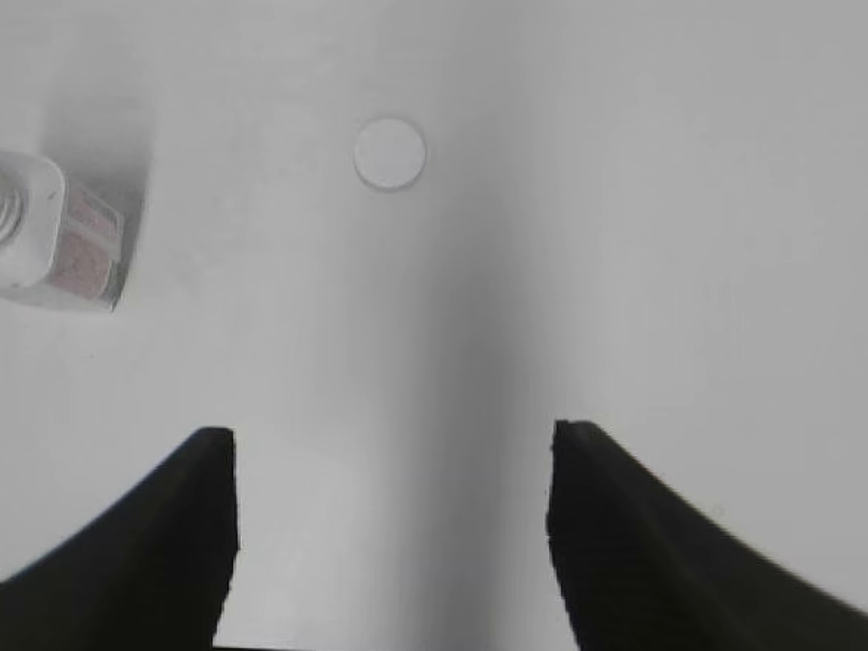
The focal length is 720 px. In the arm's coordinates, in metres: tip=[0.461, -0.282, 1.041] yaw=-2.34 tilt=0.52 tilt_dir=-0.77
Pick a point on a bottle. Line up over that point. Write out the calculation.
Bottle: at (19, 232)
Where the gripper would land: (389, 424)
Error right in the picture: about -0.143 m
Error up in the picture: about 0.079 m
Picture right, in the arm's axes = (cos(yaw), sin(yaw)) = (cos(-2.34), sin(-2.34)) = (-0.696, -0.718)
Picture up, in the arm's axes = (-sin(yaw), cos(yaw)) = (0.718, -0.696)
Move = error right * picture right + error up * picture up = -0.143 * (-0.696, -0.718) + 0.079 * (0.718, -0.696) = (0.156, 0.048) m
Goal = tip + move = (0.461, -0.282) + (0.156, 0.048) = (0.617, -0.234) m
Length of the move = sqrt(0.156^2 + 0.048^2) = 0.163 m
Lined up before moving (within 0.02 m)? 0.163 >= 0.02, so no
